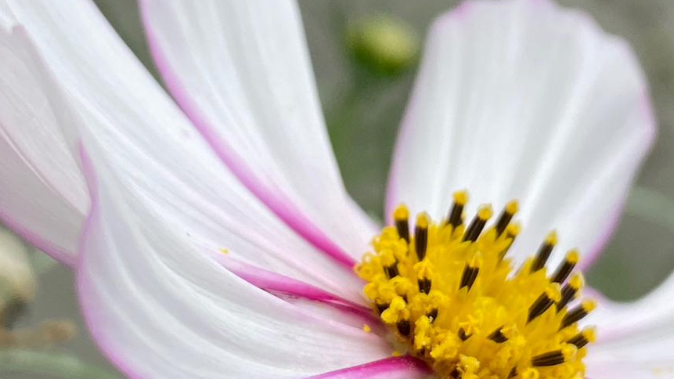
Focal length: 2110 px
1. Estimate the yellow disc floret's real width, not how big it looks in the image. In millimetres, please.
The width of the yellow disc floret is 14 mm.
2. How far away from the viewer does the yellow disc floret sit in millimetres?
The distance between the lens and the yellow disc floret is 122 mm.
